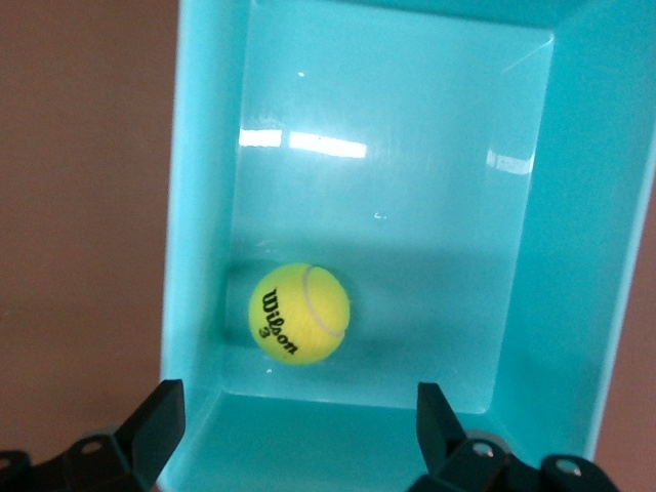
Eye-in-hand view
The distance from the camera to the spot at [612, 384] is 32cm.
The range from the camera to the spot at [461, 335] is 31cm.
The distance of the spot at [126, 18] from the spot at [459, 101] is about 24cm.
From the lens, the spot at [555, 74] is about 27cm away.
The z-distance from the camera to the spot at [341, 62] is 28cm.
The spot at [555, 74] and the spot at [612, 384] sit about 25cm from each other.
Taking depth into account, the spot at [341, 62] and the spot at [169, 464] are 27cm apart.
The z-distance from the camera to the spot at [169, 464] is 22cm.
